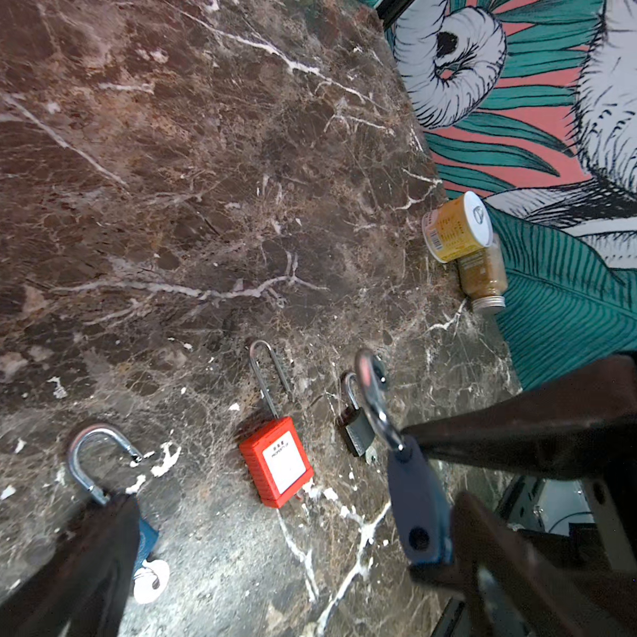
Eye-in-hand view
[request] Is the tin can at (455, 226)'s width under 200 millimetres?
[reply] Yes.
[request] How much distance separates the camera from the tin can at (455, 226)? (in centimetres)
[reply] 47.3 centimetres.
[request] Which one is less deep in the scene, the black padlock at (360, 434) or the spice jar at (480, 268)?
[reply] The black padlock.
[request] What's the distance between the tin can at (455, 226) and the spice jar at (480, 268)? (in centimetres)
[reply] 8.4 centimetres.
